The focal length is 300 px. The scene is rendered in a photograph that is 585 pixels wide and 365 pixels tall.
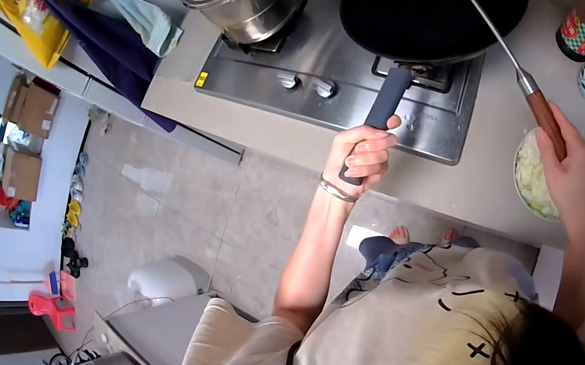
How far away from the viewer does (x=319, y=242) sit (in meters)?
0.391

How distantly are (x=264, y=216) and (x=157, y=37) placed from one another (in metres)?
1.048

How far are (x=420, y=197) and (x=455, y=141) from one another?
0.433ft

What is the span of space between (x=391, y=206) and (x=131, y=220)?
1.804 m

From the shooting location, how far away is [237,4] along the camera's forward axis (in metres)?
0.613

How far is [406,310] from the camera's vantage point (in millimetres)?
241

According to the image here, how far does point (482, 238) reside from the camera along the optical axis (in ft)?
3.814

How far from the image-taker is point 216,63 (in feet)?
2.594

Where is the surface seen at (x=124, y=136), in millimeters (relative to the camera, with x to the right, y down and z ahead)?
(-1510, -368, 2309)

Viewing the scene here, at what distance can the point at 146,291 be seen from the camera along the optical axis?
1345 mm

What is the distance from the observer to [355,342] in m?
0.220

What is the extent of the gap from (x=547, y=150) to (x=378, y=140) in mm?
196

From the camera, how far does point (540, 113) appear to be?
0.780 feet

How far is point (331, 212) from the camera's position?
383 millimetres

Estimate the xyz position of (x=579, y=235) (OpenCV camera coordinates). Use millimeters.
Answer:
(298, 65, 206)

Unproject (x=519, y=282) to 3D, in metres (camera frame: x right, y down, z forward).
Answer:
(0.371, 0.181, 0.380)

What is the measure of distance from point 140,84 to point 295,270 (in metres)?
0.828
